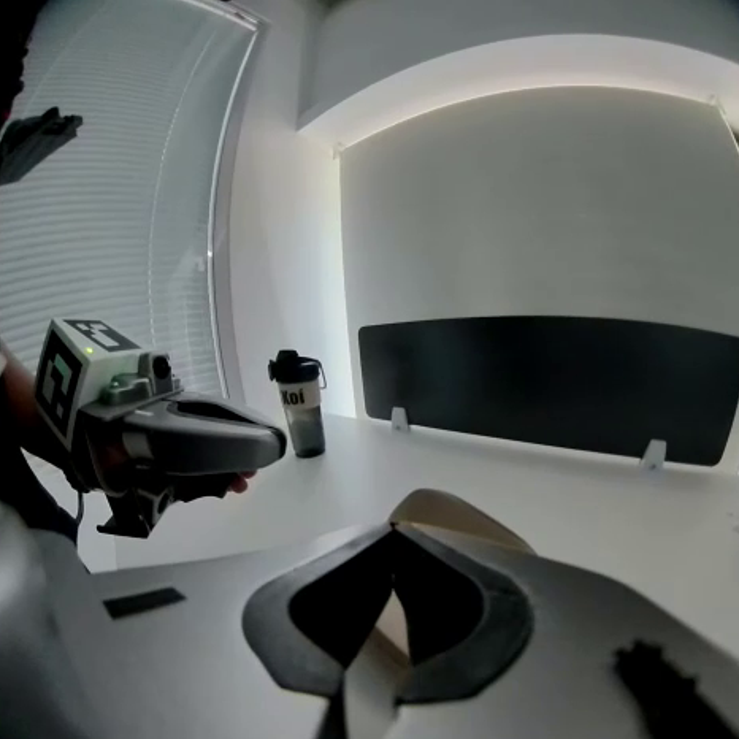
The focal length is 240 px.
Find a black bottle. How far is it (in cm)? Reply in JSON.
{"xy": [298, 403], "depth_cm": 40.7}
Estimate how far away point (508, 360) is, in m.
0.409
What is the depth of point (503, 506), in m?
0.301
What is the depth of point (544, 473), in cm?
36.5
